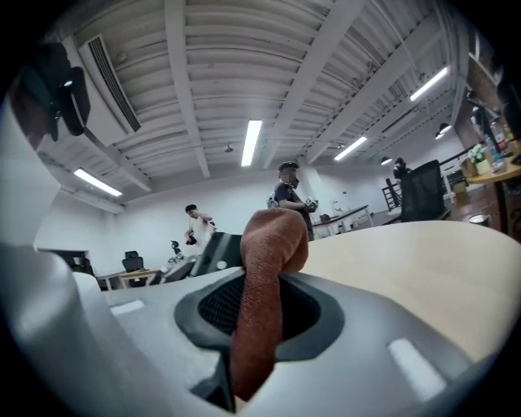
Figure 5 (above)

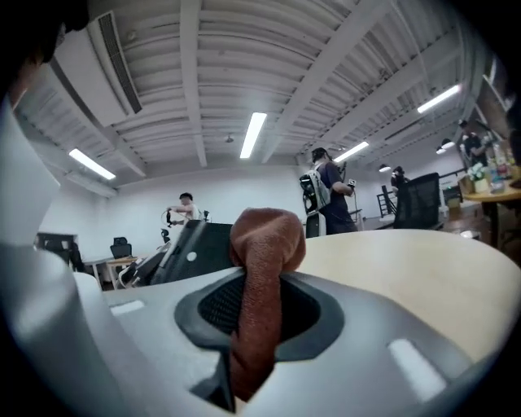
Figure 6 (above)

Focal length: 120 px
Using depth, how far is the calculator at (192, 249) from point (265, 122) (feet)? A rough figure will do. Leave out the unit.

10

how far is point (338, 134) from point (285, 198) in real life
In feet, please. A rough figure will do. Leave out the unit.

8

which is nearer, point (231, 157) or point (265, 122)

point (265, 122)

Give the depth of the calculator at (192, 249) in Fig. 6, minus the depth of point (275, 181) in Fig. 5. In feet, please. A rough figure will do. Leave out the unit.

-13

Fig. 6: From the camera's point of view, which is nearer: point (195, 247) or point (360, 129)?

point (195, 247)

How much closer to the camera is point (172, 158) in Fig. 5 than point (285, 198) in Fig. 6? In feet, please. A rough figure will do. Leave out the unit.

5

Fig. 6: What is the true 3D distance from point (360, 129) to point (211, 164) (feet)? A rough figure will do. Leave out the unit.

16

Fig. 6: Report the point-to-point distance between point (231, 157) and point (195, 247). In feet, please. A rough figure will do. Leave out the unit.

13

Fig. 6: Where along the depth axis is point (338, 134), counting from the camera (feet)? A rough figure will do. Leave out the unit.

9

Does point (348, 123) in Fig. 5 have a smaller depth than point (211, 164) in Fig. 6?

Yes

